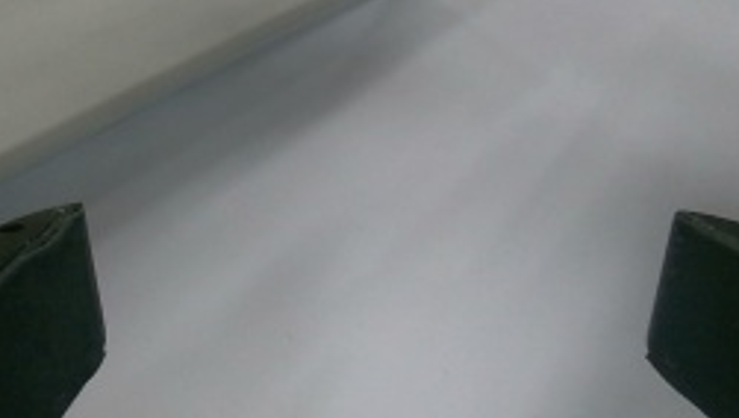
The spot at 684,45 — depth? Report lengths in inches. Answer: It's roughly 16in from the lens.
In this image, is the spot at 419,390 over 4in away from the camera? Write 1 for yes and 0 for no. Answer: 1
depth of the spot at 448,133 relative to the spot at 142,104, how much more
Report lengths in inches. Answer: Approximately 2in.
At what distance from the camera does the spot at 605,30 appear? Report lengths in inches. Answer: 15in from the camera.
Find the depth of the spot at 136,63. Report lengths in inches. Answer: Close to 10in.
If I'm looking through this camera, how far away is the spot at 284,236? Report lengths in inches. Answer: Its depth is about 9in.
